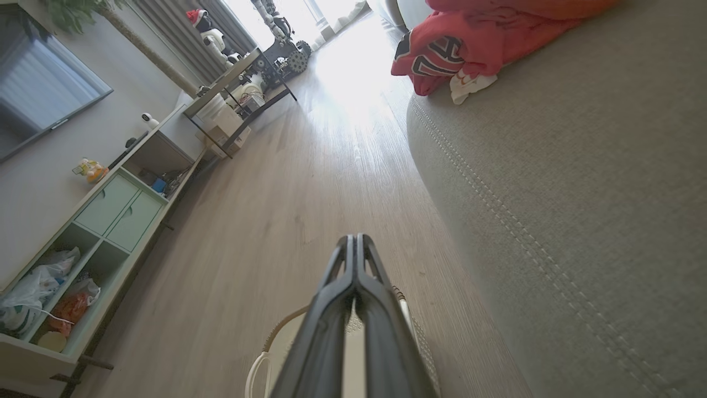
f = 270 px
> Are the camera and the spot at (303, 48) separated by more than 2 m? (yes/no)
yes
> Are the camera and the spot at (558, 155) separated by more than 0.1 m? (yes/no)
yes
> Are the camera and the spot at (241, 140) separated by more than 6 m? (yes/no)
no
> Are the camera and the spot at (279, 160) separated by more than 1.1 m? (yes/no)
yes
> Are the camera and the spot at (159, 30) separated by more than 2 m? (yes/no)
yes
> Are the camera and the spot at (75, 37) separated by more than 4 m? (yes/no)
no
